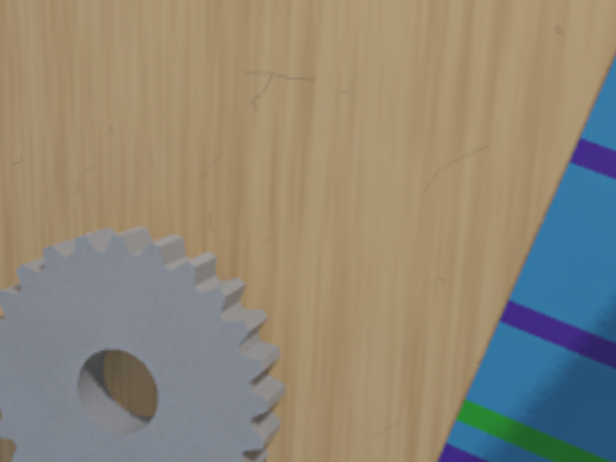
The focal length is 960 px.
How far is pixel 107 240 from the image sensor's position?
0.151 m

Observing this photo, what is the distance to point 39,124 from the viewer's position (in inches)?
6.11

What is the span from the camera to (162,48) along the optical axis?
148mm

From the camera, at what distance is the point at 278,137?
5.69 inches

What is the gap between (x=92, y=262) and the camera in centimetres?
14.6

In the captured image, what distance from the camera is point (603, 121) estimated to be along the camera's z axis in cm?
13.1

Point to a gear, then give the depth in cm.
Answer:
(185, 363), 14.5 cm

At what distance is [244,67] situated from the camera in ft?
0.474

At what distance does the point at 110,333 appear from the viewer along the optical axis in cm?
14.7
